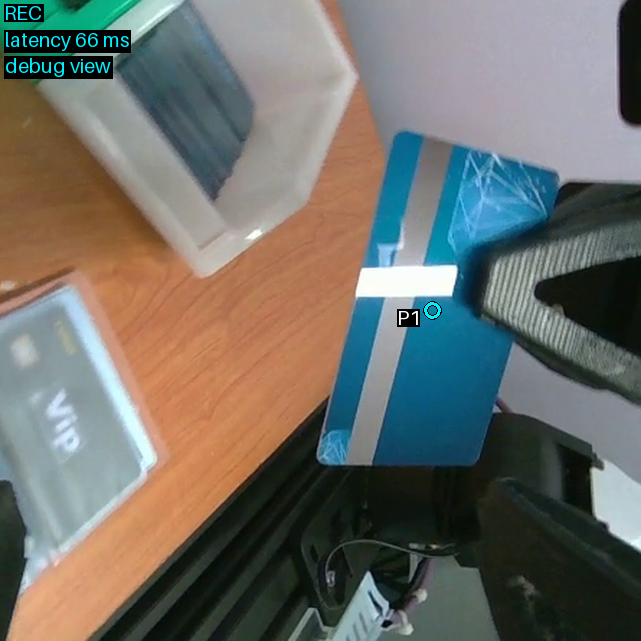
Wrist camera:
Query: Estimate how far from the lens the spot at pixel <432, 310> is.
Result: 14.7 cm.
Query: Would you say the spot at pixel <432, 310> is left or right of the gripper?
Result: Right.
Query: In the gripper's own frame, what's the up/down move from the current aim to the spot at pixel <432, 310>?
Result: Up by 1.0 cm.
